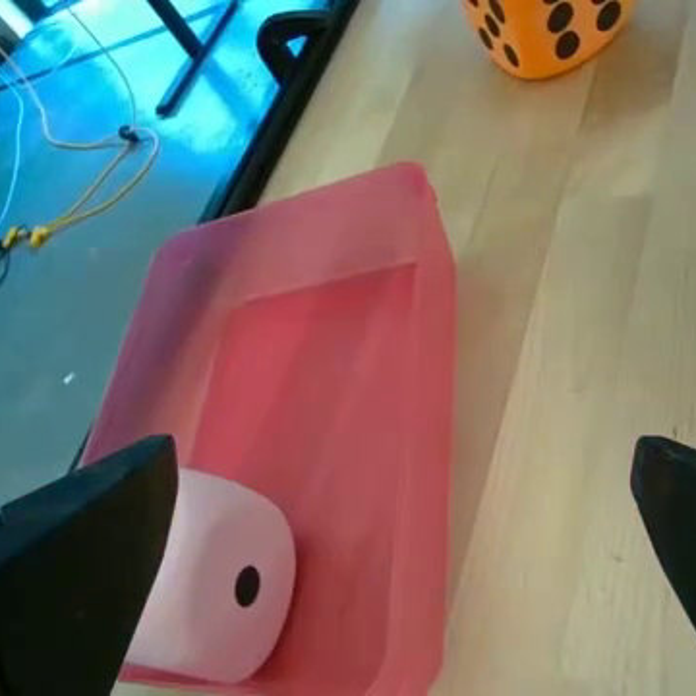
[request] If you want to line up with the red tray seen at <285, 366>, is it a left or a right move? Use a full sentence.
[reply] The red tray seen at <285, 366> is positioned to the gripper's left.
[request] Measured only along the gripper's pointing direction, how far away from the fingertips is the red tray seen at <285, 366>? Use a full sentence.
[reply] Depth-wise, along the approach, the red tray seen at <285, 366> lies in front of the fingers by 27.4 cm.
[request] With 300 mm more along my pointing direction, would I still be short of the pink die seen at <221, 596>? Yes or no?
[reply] No
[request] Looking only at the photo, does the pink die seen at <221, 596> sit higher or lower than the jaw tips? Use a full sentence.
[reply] In the photo, the pink die seen at <221, 596> appears lower than the jaw tips.
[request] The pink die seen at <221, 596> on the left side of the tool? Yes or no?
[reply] Yes
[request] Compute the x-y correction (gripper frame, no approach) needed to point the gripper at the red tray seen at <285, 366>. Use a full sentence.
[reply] Aligning the claw with the red tray seen at <285, 366> in the end effector's frame takes 4.6 cm left and 8.8 cm down.
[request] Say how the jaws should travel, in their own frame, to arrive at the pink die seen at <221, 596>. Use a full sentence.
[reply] In the end effector's own frame, reaching the pink die seen at <221, 596> takes a move of 5.9 cm left, 12.6 cm down and 11.1 cm forward.
